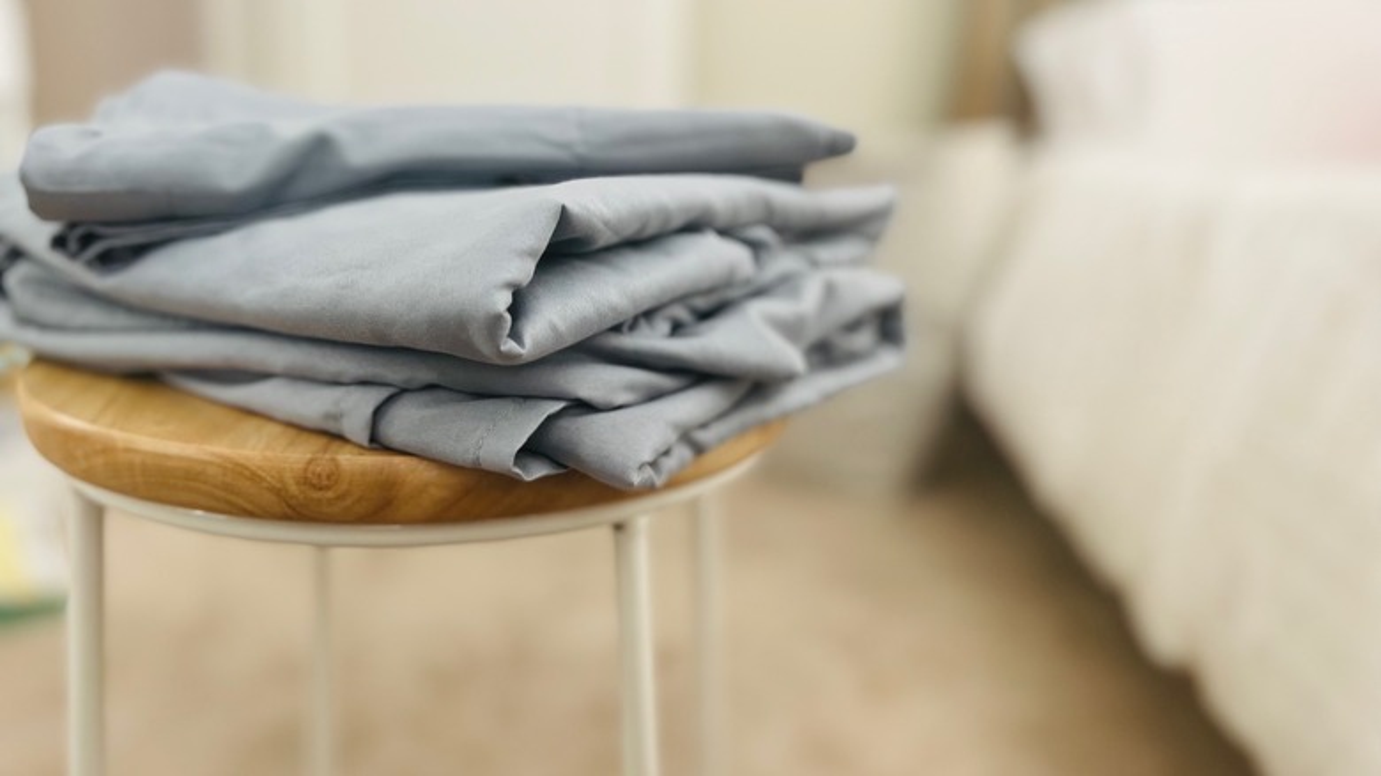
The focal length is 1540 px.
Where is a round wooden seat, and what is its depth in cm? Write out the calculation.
Position in the image: (284, 457)
Edges: (29, 431), (756, 452)
Size in the image = sqrt((756 - 29)**2 + (452 - 431)**2) = 727 px
Real size ~ 29.0 cm
Depth = focal length * real size / size in the image = 1540 * 29.0 / 727 = 61.4 cm
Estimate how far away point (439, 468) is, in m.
0.60
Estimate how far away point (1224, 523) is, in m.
0.92
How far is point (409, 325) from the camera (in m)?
0.57
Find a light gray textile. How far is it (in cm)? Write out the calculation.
Position in the image: (369, 151)
Edges: (29, 158), (850, 137)
Size in the image = sqrt((850 - 29)**2 + (158 - 137)**2) = 821 px
Real size ~ 36.4 cm
Depth = focal length * real size / size in the image = 1540 * 36.4 / 821 = 68.3 cm
